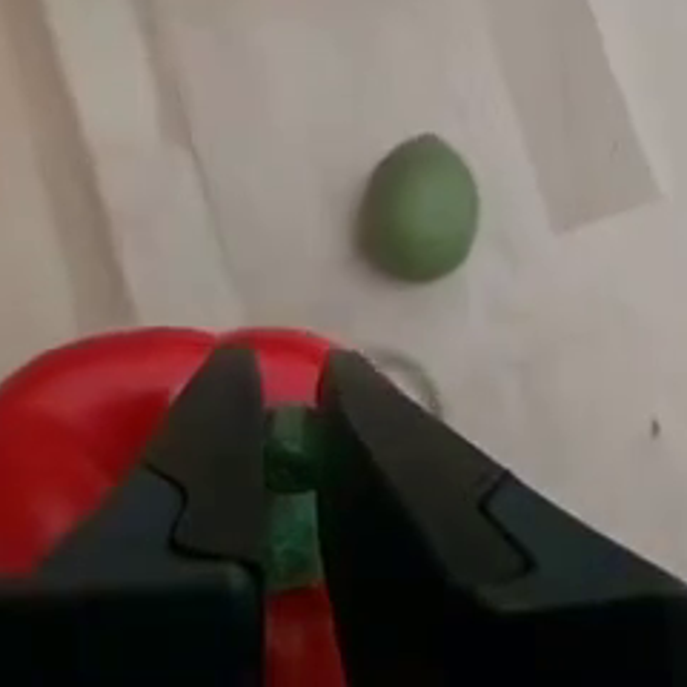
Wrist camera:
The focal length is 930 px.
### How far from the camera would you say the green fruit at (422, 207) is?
From the lens, the green fruit at (422, 207) is about 36.8 cm away.

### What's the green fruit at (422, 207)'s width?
The real width of the green fruit at (422, 207) is roughly 4.6 cm.

